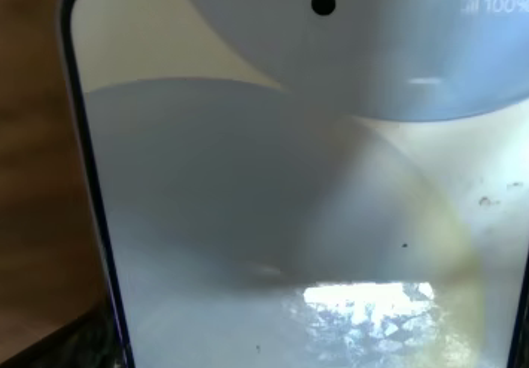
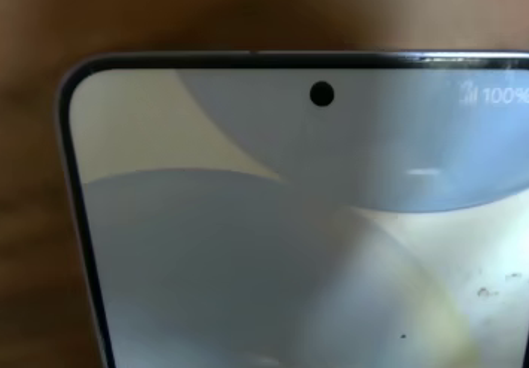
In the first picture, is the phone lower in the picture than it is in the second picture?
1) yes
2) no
2)
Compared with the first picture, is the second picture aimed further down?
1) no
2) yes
1)
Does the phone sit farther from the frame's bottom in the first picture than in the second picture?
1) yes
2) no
1)
